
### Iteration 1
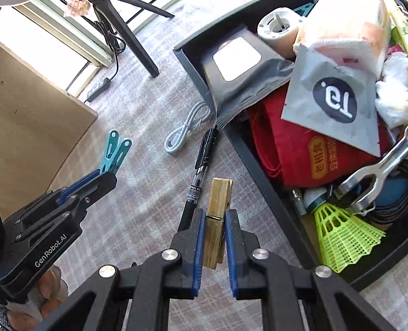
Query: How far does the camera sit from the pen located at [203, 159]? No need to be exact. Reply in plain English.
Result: The pen located at [203, 159] sits 9 inches from the camera.

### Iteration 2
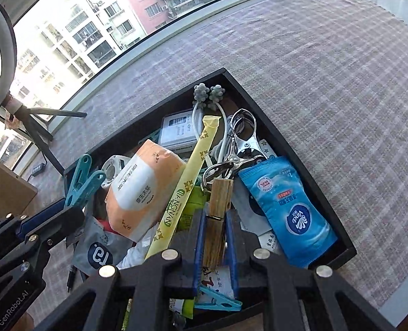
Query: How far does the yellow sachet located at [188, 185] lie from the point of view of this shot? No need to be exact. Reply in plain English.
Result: The distance between the camera and the yellow sachet located at [188, 185] comes out to 8 inches.
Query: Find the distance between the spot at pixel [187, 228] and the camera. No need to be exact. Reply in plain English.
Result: The depth of the spot at pixel [187, 228] is 8 inches.
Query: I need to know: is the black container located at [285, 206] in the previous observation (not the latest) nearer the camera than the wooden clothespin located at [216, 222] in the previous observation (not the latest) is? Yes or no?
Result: no
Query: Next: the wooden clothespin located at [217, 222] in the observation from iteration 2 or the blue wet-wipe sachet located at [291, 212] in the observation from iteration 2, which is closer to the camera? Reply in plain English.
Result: Of the wooden clothespin located at [217, 222] in the observation from iteration 2 and the blue wet-wipe sachet located at [291, 212] in the observation from iteration 2, the one in front from the camera's view is the wooden clothespin.
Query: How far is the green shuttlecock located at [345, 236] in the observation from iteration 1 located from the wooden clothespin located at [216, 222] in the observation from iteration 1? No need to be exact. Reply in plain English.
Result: The real-world distance between the green shuttlecock located at [345, 236] in the observation from iteration 1 and the wooden clothespin located at [216, 222] in the observation from iteration 1 is approximately 4 inches.
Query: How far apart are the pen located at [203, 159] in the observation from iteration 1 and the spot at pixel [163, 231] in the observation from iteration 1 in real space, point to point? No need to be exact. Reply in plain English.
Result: The distance of the pen located at [203, 159] in the observation from iteration 1 from the spot at pixel [163, 231] in the observation from iteration 1 is about 4 inches.
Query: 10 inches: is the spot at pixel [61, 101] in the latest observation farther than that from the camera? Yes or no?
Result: yes
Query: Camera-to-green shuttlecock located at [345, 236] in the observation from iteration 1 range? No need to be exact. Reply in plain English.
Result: In camera coordinates, the green shuttlecock located at [345, 236] in the observation from iteration 1 has a depth of 5 inches.
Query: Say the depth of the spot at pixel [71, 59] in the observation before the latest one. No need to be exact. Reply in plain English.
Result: Seen from the camera, the spot at pixel [71, 59] in the observation before the latest one lies at a depth of 14 inches.
